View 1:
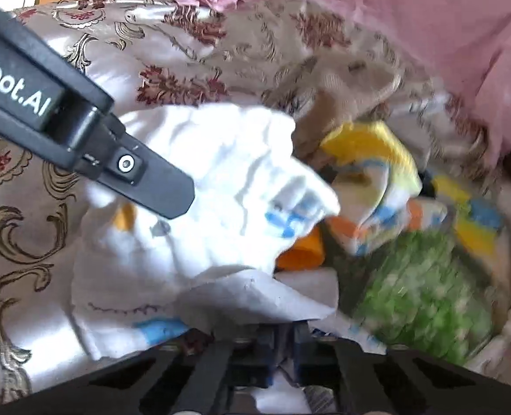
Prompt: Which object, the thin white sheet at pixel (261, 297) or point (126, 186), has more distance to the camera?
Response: Farther: the thin white sheet at pixel (261, 297)

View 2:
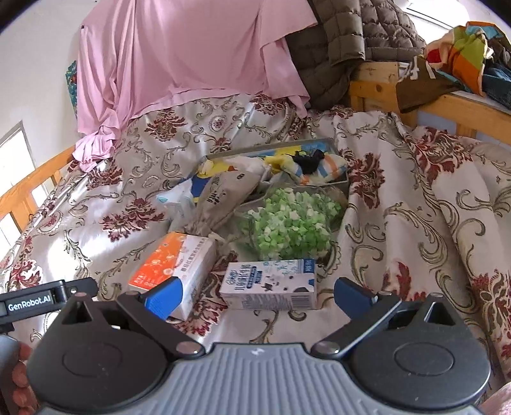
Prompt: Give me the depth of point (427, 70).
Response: Close to 35.5 cm.

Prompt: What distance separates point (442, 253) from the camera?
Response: Around 24.2 cm.

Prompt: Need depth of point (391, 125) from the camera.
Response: Point (391, 125) sits about 45.2 cm away.

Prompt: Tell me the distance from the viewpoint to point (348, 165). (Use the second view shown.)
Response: Roughly 43.2 cm.

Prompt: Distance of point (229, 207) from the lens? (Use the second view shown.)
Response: Roughly 38.7 cm.

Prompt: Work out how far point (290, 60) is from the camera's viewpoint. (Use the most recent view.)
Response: Estimated at 75.0 cm.

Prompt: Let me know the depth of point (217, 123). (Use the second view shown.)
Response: 73.4 cm or so.

